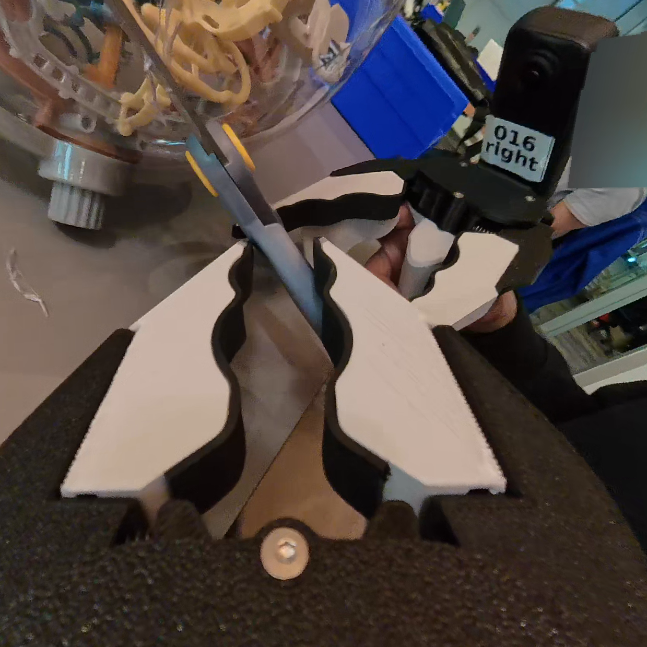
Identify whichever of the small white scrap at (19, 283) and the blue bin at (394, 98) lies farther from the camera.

blue bin

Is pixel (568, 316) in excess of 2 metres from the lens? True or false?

true

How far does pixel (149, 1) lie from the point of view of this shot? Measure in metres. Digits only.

0.090

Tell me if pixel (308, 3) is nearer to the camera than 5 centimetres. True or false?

false

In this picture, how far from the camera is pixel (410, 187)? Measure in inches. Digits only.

9.6

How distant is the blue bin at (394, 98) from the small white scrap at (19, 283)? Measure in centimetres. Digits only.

44.6

